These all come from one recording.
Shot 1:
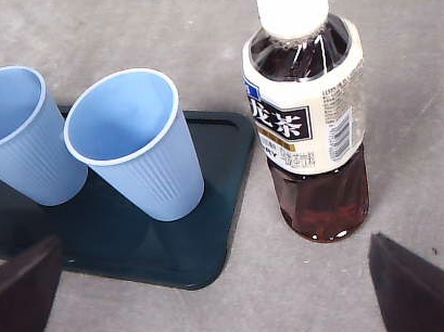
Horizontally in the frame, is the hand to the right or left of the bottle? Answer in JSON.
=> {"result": "left"}
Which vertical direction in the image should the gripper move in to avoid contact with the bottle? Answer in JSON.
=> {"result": "down"}
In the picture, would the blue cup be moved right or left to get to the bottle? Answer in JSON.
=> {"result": "right"}
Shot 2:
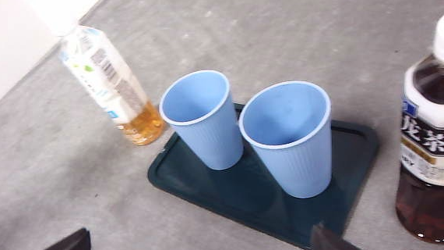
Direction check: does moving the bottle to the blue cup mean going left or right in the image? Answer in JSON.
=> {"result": "right"}
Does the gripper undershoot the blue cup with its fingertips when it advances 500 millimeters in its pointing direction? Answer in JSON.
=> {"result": false}
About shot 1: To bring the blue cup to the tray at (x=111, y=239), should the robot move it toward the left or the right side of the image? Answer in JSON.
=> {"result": "right"}
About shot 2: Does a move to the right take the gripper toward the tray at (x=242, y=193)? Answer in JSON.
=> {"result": true}
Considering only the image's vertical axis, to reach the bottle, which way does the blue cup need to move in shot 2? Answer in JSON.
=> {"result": "up"}
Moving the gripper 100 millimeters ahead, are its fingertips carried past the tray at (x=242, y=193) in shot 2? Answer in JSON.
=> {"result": false}
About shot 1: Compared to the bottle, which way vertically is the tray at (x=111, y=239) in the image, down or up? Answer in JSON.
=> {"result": "down"}
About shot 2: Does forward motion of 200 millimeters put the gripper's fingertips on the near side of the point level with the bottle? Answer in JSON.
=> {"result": true}
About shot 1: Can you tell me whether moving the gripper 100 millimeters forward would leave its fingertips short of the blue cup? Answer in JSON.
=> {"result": true}
